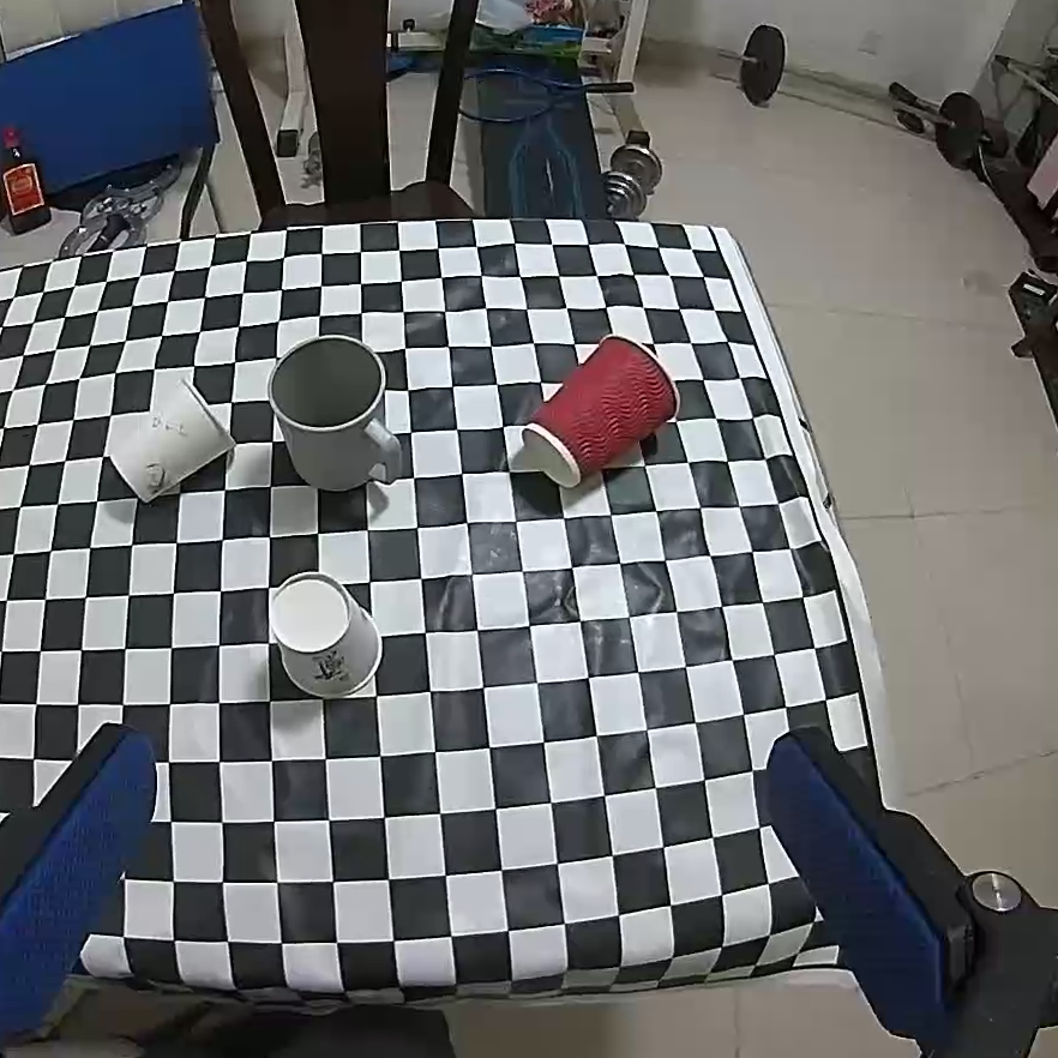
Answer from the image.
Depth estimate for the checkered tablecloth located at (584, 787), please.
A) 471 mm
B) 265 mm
A)

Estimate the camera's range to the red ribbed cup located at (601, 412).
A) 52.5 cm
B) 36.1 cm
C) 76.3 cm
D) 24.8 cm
A)

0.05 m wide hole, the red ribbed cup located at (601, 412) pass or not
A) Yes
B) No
B)

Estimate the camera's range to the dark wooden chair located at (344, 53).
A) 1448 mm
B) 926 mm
B)

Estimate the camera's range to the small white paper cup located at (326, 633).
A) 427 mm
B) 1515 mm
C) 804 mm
A)

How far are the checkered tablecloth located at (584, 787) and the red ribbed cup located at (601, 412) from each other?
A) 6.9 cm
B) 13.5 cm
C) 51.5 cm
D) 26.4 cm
D)

